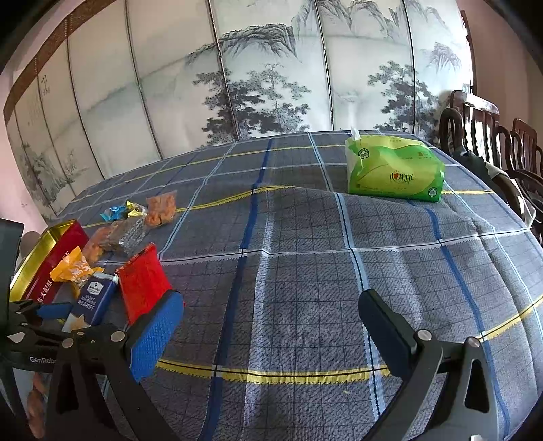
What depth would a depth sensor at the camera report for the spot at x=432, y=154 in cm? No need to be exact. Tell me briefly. Close to 20 centimetres.
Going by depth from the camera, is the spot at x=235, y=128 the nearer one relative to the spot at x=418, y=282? No
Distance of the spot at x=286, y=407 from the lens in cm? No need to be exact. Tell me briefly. 9 centimetres.
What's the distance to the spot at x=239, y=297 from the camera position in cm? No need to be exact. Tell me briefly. 16 centimetres, roughly.
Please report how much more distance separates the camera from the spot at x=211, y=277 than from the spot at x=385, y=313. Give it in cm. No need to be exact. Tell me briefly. 11 centimetres farther.
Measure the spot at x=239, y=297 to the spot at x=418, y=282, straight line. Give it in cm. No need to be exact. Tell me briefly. 15 centimetres
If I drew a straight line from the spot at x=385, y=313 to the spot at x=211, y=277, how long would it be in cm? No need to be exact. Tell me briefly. Approximately 15 centimetres.
